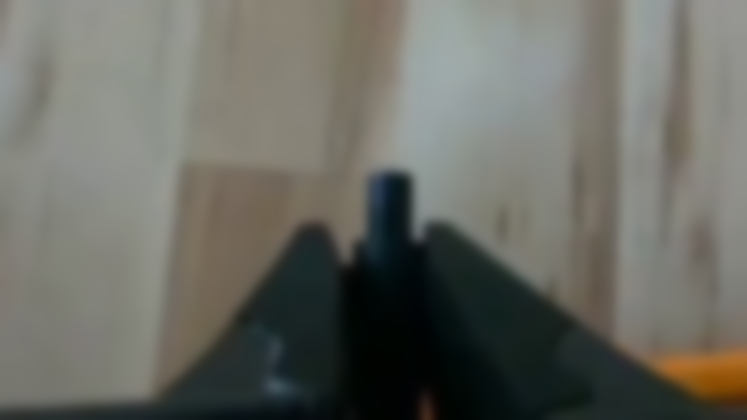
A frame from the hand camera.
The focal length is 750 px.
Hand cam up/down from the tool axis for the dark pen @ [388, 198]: Up
